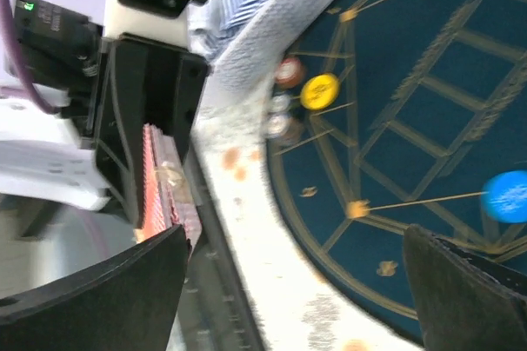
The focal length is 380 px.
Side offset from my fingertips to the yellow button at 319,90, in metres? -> 0.032 metres to the right
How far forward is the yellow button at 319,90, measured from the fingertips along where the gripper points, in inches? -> 14.1 inches
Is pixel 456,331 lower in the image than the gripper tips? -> yes
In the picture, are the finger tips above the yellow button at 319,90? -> no
